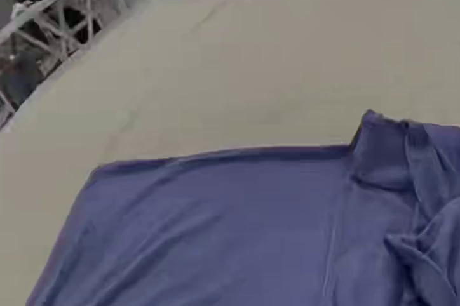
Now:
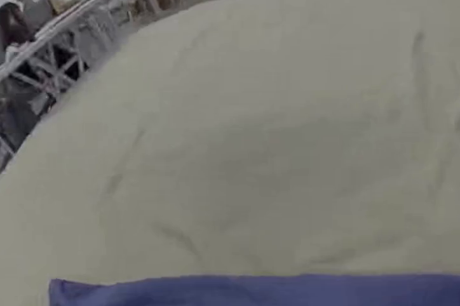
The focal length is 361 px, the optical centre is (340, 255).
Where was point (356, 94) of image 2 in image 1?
[394, 91]
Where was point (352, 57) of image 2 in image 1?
[391, 45]
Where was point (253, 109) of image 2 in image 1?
[269, 94]
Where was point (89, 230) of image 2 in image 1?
[69, 221]
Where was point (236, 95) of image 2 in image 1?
[251, 76]
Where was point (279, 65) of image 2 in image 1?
[304, 45]
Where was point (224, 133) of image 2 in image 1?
[232, 119]
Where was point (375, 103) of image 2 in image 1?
[417, 104]
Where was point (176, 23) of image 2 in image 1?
out of view
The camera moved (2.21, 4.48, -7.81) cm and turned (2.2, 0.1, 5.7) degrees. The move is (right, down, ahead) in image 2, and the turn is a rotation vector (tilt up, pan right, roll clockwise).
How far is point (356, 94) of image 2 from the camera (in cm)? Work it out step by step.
Same point in image 1: (394, 91)
Lens distortion: too large to triangulate
Estimated depth ≈ 49.3 cm
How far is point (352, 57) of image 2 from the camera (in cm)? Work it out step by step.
Same point in image 1: (391, 45)
Lens distortion: too large to triangulate
Estimated depth ≈ 56.3 cm
